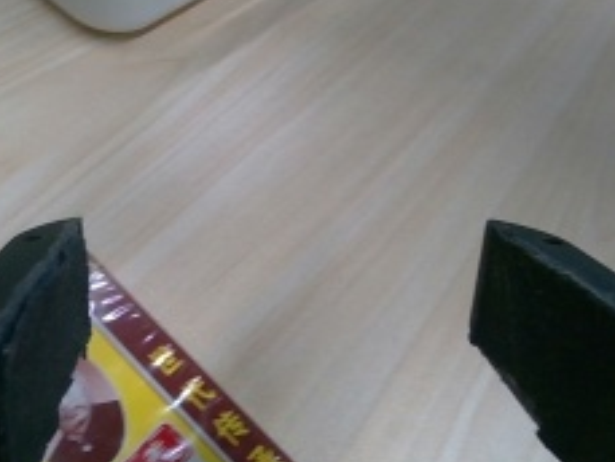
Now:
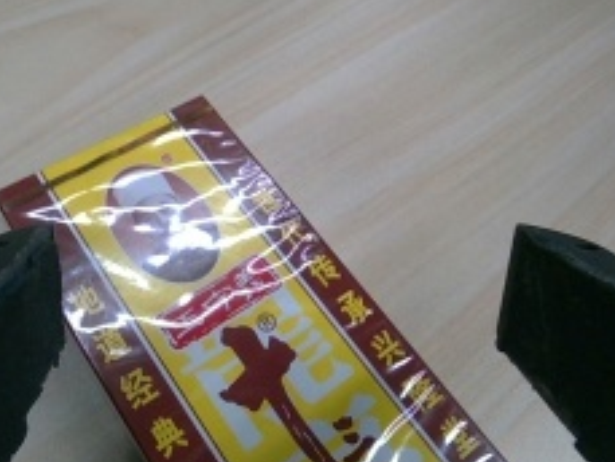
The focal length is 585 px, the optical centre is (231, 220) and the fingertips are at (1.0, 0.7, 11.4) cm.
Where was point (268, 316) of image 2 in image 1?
out of view
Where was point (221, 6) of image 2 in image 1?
[93, 128]
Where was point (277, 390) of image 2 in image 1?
out of view
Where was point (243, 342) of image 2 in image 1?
out of view
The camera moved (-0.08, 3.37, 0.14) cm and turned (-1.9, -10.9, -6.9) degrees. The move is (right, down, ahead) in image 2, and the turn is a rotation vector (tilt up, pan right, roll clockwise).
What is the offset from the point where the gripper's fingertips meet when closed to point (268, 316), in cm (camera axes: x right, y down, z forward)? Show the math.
In image 1: out of view, so can't triangulate
Estimated depth ≈ 12.7 cm
Right of the camera = (x - centre x) × depth / focal length = (268 - 231) × 12.7 / 585 = 0.8 cm
Down from the camera = (y - centre y) × depth / focal length = (316 - 220) × 12.7 / 585 = 2.1 cm
Offset = (right, down, depth) - fingertips = (0.8, 2.1, 12.7) - (1.0, 0.7, 11.4) = (-0.2, 1.4, 1.3) cm
If I closed now, would that point be between the fingertips? maybe
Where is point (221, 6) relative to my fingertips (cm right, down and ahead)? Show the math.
In image 1: (93, 128)
Lens distortion: small
Corrected for the turn = (93, 128) rotated by (1.9, 10.9, 6.9) degrees = (219, 101)
Shift in y = 101 - 6 = 95 px
Pixels from centre = 101 - 220 = -119 px
Depth = (focal length × move down - pixels from centre × move ahead) / shift = (585 × 3.37 - (-119) × 0.14) / 95 = (1971.45 - (-16.66)) / 95 = 1988.11 / 95 = 20.9 cm
Right of the camera = (x - centre x) × depth / focal length = (221 - 231) × 20.9 / 585 = -0.4 cm
Down from the camera = (y - centre y) × depth / focal length = (6 - 220) × 20.9 / 585 = -7.6 cm
Offset = (right, down, depth) - fingertips = (-0.4, -7.6, 20.9) - (1.0, 0.7, 11.4) = (-1.4, -8.3, 9.5) cm
If I closed now, would that point be between the fingertips? no
